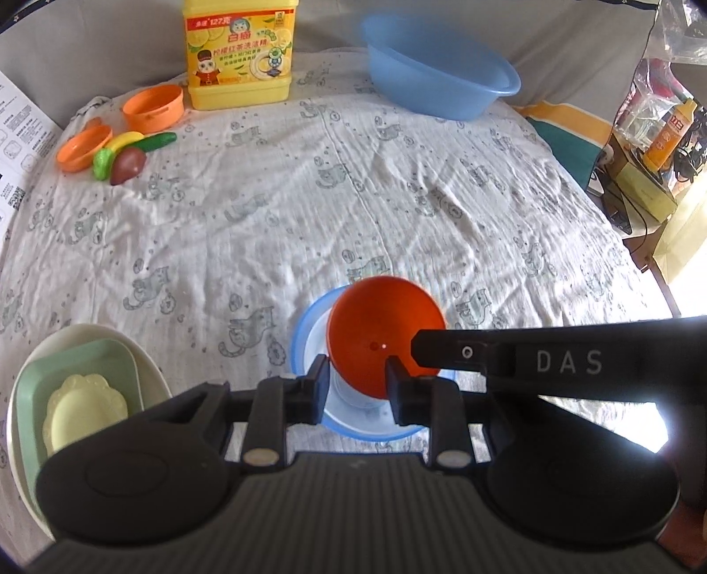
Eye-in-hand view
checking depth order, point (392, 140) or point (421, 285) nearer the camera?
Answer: point (421, 285)
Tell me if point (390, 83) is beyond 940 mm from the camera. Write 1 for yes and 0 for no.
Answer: 0
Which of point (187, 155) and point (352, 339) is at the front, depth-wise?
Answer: point (352, 339)
